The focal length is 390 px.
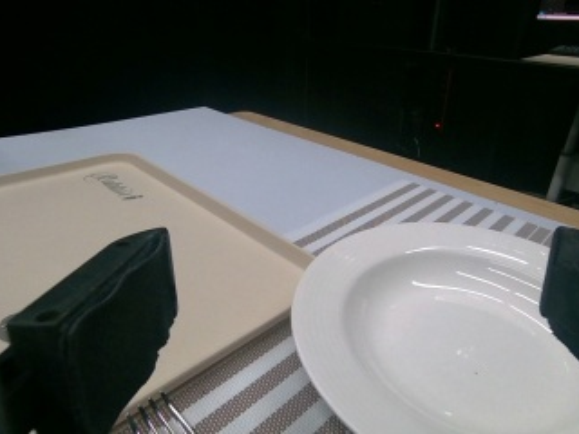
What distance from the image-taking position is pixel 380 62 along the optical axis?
1.350 m

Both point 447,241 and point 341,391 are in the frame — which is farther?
point 447,241

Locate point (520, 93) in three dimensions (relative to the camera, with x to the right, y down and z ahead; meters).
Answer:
(0.909, -0.489, 1.473)

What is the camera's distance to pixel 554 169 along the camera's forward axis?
147.0 cm

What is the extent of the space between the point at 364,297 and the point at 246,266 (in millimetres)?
104

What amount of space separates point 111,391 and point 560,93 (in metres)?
1.744

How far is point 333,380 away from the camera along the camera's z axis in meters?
0.182

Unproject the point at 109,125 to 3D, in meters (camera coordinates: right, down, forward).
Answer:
(-0.297, -0.152, 0.676)

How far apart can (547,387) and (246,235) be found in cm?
24.7

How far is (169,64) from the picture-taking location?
38.00 inches

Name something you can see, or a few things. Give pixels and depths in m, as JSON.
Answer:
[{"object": "plate", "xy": [455, 326], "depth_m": 0.244}]

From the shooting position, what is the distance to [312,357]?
19.2cm

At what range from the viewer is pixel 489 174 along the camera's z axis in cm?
164.8

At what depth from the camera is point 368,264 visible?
0.267m

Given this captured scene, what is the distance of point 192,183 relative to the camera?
1.541 ft

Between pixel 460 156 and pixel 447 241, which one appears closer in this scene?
pixel 447 241

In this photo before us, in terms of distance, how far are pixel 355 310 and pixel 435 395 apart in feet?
0.212

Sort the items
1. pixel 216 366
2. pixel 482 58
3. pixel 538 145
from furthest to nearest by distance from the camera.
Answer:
1. pixel 538 145
2. pixel 482 58
3. pixel 216 366
